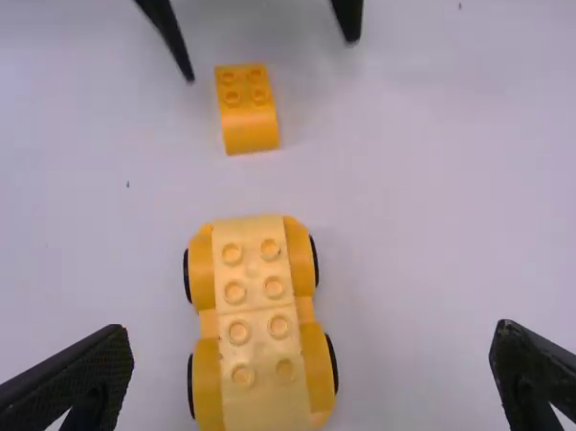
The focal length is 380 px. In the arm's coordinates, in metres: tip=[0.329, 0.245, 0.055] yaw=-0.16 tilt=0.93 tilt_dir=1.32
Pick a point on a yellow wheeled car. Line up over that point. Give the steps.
Yellow wheeled car: pixel (257, 327)
Going straight down, the gripper lands at: (294, 361)
Error right in the picture ≈ -0.014 m
Error up in the picture ≈ 0.013 m
Picture right, in the arm's axes = (cos(yaw), sin(yaw)) = (cos(-0.16), sin(-0.16)) = (0.987, -0.159)
Picture up, in the arm's axes = (-sin(yaw), cos(yaw)) = (0.159, 0.987)
Move = error right · picture right + error up · picture up = -0.014 · (0.987, -0.159) + 0.013 · (0.159, 0.987) = (-0.012, 0.015) m
New position = tip + move = (0.329, 0.245) + (-0.012, 0.015) = (0.317, 0.260) m
Distance to move = √((-0.012)² + 0.015²) = 0.019 m
Lined up before moving (within 0.02 m)? 0.019 < 0.02, so yes
